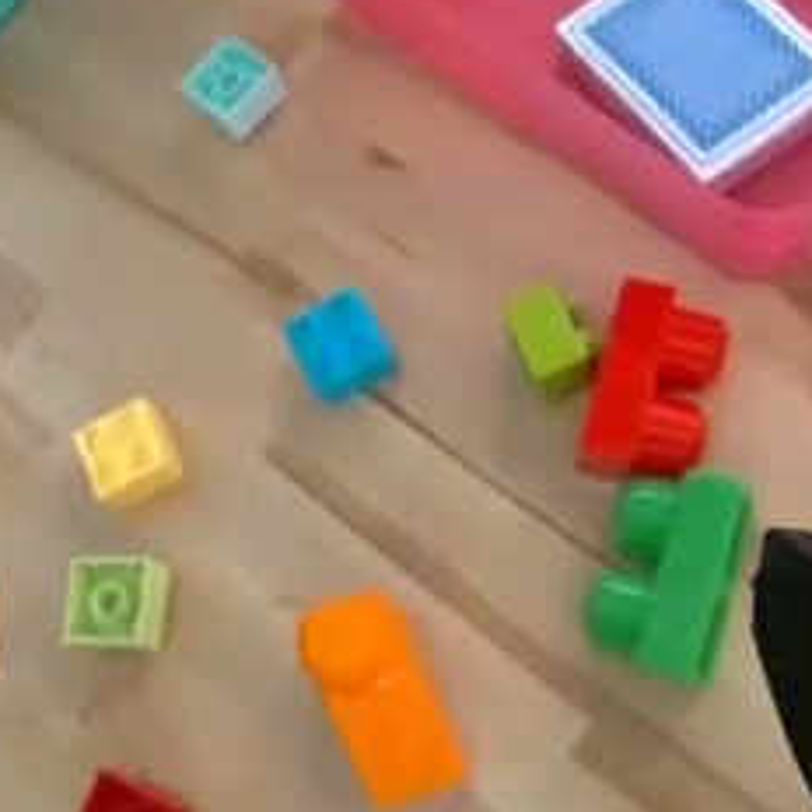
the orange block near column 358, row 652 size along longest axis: 7 centimetres
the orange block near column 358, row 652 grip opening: 3 centimetres
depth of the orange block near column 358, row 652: 35 centimetres
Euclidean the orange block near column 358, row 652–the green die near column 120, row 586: 11 centimetres
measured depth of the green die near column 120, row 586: 42 centimetres
